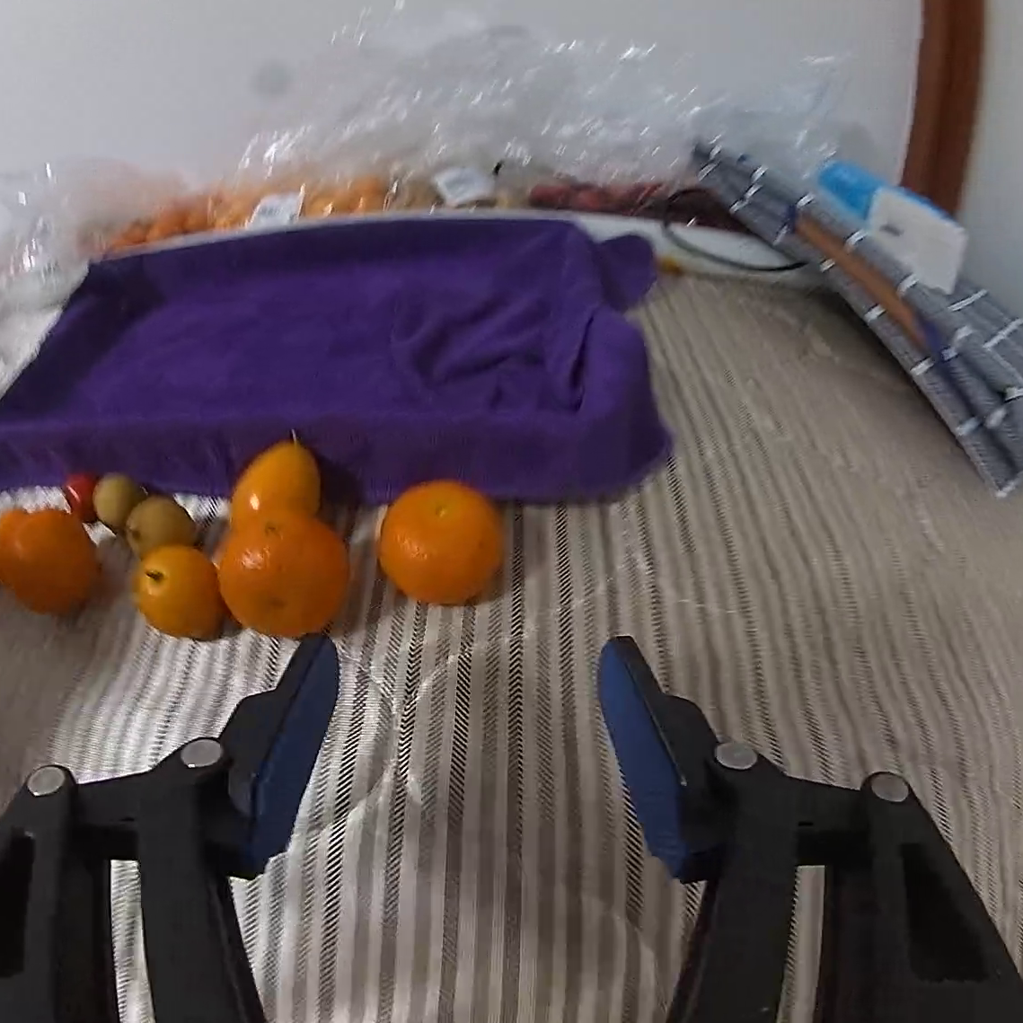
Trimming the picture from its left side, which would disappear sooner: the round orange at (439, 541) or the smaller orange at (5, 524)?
the smaller orange
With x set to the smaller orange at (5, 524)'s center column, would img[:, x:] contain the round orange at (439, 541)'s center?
yes
